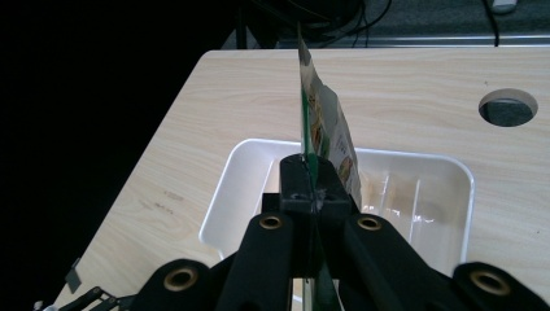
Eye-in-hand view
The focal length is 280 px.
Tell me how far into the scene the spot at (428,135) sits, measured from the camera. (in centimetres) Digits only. 32
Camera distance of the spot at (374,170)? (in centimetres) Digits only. 28
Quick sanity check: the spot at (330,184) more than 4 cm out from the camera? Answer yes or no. Yes.
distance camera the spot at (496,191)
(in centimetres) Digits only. 27
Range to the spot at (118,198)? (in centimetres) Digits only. 54
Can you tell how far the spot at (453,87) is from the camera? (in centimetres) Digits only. 33
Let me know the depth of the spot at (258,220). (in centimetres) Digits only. 7
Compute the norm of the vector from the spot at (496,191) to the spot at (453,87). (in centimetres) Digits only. 13
